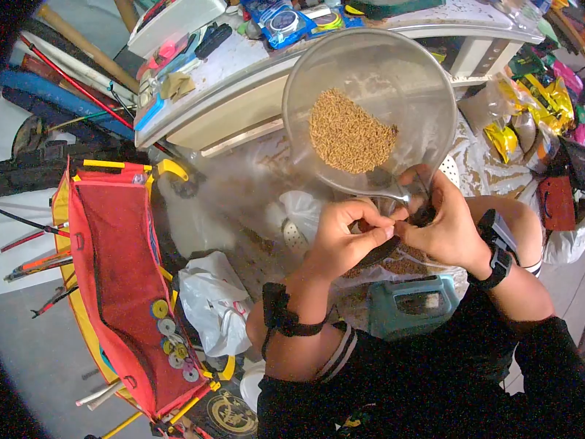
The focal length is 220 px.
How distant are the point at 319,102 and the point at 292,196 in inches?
16.88

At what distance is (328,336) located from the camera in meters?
0.38

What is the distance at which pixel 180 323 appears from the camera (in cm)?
75.7

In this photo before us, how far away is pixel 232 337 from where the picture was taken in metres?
0.74

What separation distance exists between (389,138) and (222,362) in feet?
3.45

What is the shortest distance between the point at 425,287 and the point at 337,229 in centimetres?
56.2

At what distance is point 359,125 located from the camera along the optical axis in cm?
25.2

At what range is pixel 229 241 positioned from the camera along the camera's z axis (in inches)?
37.40

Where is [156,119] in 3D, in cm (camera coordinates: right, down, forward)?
(-39.1, -27.8, 50.3)

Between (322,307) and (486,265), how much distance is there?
213mm

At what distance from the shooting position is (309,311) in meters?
0.27

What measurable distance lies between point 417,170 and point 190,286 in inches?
34.79

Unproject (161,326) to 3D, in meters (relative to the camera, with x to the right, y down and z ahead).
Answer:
(-0.459, 0.367, 0.609)

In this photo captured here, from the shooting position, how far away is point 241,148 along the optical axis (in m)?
0.91

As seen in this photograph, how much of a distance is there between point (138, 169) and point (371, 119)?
2.850 ft

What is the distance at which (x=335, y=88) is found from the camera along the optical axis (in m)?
0.25

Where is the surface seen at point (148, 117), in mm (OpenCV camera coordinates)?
(-429, -289, 504)

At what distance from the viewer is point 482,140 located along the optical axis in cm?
56.8
